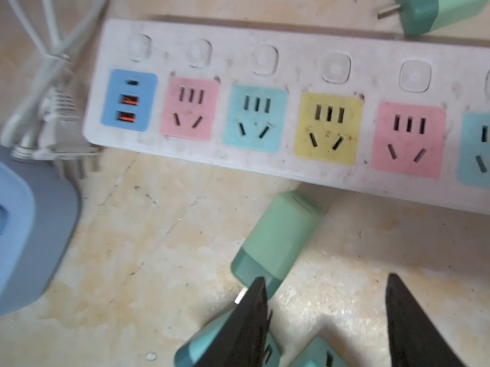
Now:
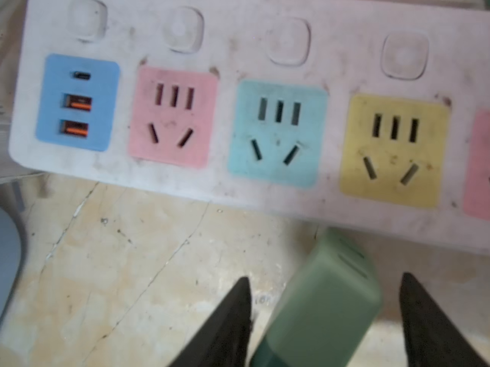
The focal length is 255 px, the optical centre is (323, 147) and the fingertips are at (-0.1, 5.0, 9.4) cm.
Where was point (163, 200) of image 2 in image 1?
[180, 172]
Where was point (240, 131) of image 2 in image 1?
[232, 117]
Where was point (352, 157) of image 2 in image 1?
[302, 133]
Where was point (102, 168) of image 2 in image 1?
[142, 142]
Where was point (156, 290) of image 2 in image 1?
[171, 238]
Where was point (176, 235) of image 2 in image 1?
[188, 198]
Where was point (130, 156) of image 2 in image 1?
[161, 133]
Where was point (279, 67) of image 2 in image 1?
[258, 76]
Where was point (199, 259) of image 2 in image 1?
[203, 215]
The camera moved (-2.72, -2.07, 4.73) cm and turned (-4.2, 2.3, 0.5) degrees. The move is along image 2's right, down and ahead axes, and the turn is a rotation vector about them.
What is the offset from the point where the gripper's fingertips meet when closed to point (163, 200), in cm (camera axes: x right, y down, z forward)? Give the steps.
In image 1: (180, 172)
Lens distortion: small
Corrected for the turn = (180, 172) rotated by (4.2, -2.3, -0.5) degrees = (167, 155)
Disparity in y = 155 - 200 = -45 px
Pixels from centre = 155 - 147 = 8 px
Depth = (focal length × move down - pixels from centre × move ahead) / disparity = (255 × (-2.07) - 8 × 4.73) / (-45) = (-527.85 - 37.84) / (-45) = -565.69 / (-45) = 12.6 cm
Right of the camera = (x - centre x) × depth / focal length = (163 - 323) × 12.6 / 255 = -7.9 cm
Down from the camera = (y - centre y) × depth / focal length = (200 - 147) × 12.6 / 255 = 2.6 cm
Offset = (right, down, depth) - fingertips = (-7.9, 2.6, 12.6) - (-0.1, 5.0, 9.4) = (-7.8, -2.4, 3.2) cm
Is that point where the fingertips would close? no
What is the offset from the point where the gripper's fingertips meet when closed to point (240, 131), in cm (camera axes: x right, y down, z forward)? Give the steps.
In image 1: (232, 117)
Lens distortion: small
Corrected for the turn = (232, 117) rotated by (4.2, -2.3, -0.5) degrees = (219, 98)
Disparity in y = 98 - 131 = -33 px
Pixels from centre = 98 - 147 = -49 px
Depth = (focal length × move down - pixels from centre × move ahead) / disparity = (255 × (-2.07) - (-49) × 4.73) / (-33) = (-527.85 - (-231.77)) / (-33) = -296.08 / (-33) = 9.0 cm
Right of the camera = (x - centre x) × depth / focal length = (240 - 323) × 9.0 / 255 = -2.9 cm
Down from the camera = (y - centre y) × depth / focal length = (131 - 147) × 9.0 / 255 = -0.6 cm
Offset = (right, down, depth) - fingertips = (-2.9, -0.6, 9.0) - (-0.1, 5.0, 9.4) = (-2.8, -5.6, -0.4) cm
Is that point where the fingertips would close? no
